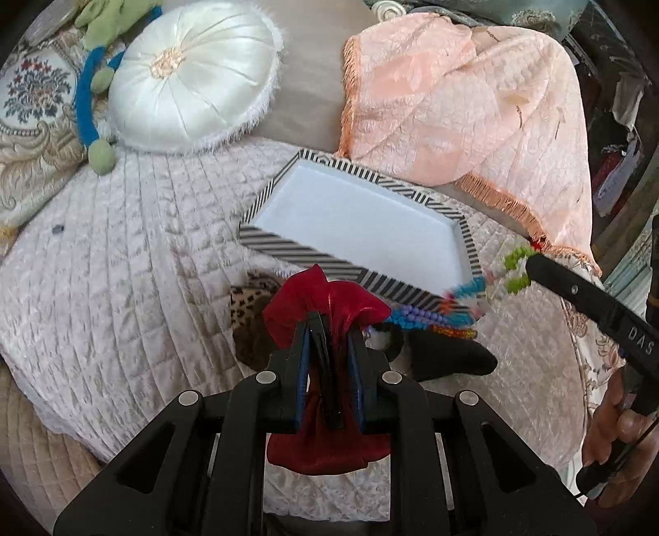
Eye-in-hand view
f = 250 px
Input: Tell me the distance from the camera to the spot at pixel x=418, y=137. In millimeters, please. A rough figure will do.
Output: About 470mm
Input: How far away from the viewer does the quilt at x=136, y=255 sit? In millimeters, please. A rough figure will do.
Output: About 243mm
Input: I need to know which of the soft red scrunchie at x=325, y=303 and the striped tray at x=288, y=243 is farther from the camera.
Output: The striped tray
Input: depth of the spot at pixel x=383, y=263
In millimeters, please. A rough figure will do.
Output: About 336mm
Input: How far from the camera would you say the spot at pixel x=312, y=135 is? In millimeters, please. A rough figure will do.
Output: About 529mm
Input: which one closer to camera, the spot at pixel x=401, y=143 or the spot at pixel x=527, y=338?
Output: The spot at pixel x=527, y=338
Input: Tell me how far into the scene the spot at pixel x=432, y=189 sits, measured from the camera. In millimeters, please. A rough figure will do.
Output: About 548mm
